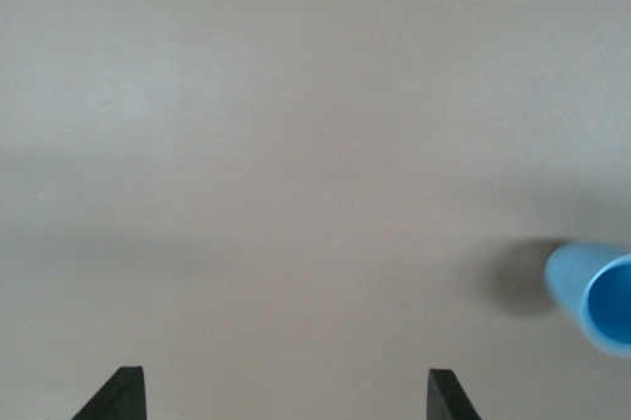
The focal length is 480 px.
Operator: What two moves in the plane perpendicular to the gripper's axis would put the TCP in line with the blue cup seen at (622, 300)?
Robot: To line the gripper up with the blue cup seen at (622, 300) in its own frame, it should move 11.0 in to the right and 1.3 in down.
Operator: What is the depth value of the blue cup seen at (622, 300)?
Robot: The image puts the blue cup seen at (622, 300) at a depth of 16.5 in.
